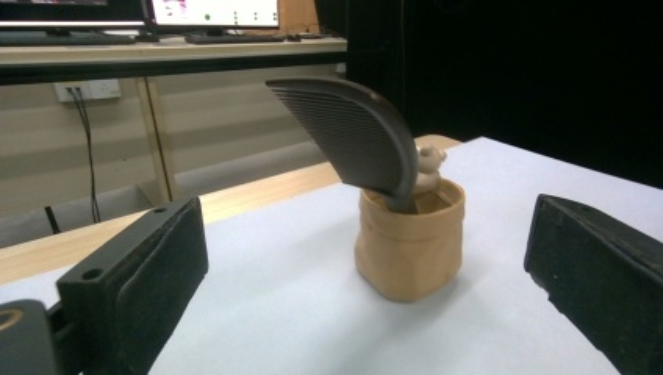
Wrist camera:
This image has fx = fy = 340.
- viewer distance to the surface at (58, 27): 129 cm
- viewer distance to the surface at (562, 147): 87 cm
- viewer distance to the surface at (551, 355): 22 cm
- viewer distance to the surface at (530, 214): 38 cm
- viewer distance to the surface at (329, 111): 14 cm
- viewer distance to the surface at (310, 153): 205 cm
